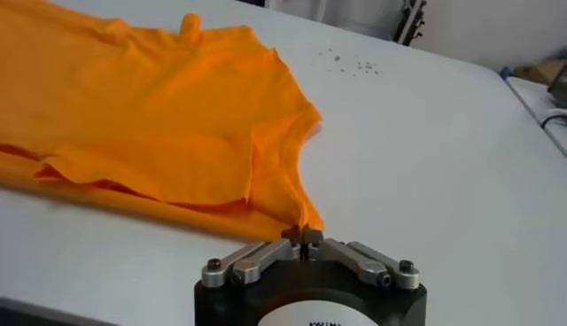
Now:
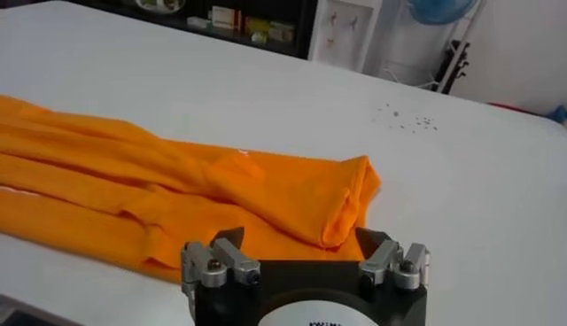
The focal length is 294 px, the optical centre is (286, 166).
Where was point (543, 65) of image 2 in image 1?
[493, 26]
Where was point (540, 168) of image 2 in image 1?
[474, 111]
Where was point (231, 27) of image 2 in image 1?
out of view
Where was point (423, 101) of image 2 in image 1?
[368, 47]
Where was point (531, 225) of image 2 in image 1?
[458, 161]
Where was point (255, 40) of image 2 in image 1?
out of view
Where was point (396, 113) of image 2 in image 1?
[337, 58]
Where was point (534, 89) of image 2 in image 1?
[484, 50]
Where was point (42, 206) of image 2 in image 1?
out of view
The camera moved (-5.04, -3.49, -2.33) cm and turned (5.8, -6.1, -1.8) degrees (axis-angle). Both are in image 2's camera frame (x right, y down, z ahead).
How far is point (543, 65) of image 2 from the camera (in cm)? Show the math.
Same point in image 1: (493, 26)
Lens distortion: small
Corrected for the turn = (493, 26) rotated by (-5.8, 6.1, 1.8) degrees = (537, 58)
Parallax in y = 58 - 65 = -7 px, too small to triangulate
Depth by eye ≈ 159.6 cm
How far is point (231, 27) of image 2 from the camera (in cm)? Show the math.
Same point in image 1: out of view, so can't triangulate
Depth by eye ≈ 179.4 cm
